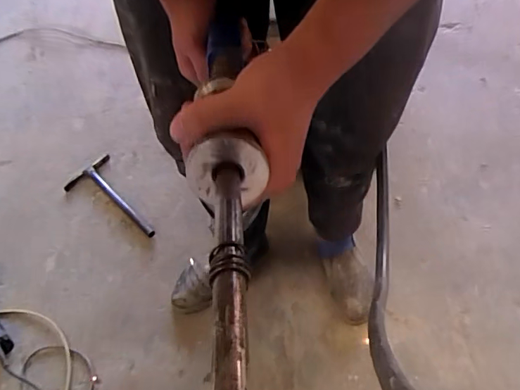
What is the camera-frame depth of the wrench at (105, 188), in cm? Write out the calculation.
Edge pixels: (102, 156), (151, 238)
Real span across the line of sight ~ 26.0 cm
Span in pixels = sqrt((151 - 102)**2 + (238 - 156)**2) = 96 px
Focal length ~ 460 px
Depth = focal length * real span / span in pixels = 460 * 26.0 / 96 = 124.6 cm
